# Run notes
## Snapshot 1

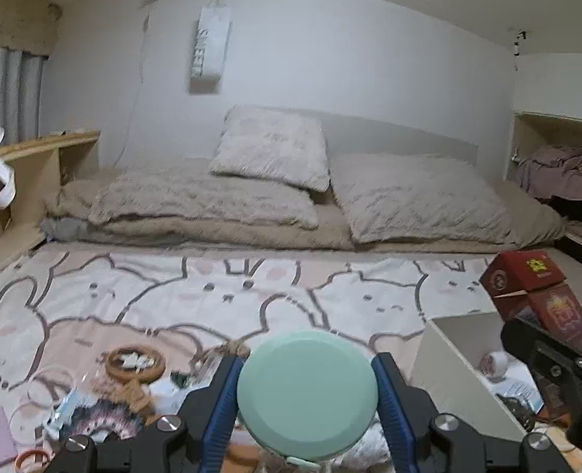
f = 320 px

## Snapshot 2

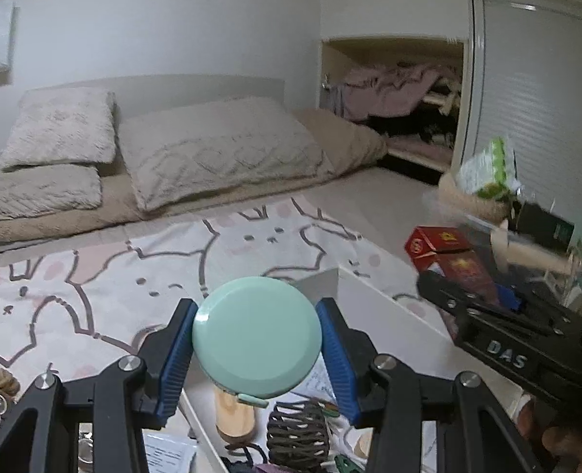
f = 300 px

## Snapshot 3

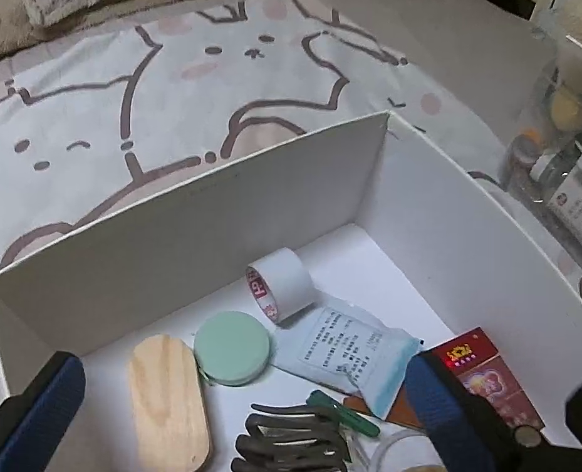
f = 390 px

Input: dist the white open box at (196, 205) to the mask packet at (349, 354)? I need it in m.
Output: 0.130
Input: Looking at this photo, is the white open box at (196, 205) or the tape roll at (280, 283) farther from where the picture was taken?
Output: tape roll
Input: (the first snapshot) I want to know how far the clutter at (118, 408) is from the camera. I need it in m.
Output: 0.279
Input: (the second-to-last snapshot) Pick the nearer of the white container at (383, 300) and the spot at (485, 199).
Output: white container at (383, 300)
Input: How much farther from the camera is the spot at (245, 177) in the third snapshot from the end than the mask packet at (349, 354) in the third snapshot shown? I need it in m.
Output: 0.773
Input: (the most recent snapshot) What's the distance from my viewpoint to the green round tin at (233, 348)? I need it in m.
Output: 0.236
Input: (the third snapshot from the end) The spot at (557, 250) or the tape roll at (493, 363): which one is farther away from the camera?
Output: spot at (557, 250)
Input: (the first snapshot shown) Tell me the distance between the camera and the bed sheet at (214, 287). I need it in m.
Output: 0.663
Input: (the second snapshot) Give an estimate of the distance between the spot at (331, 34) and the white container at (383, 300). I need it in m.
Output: 1.411
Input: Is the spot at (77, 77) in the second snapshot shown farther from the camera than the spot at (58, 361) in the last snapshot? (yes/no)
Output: yes
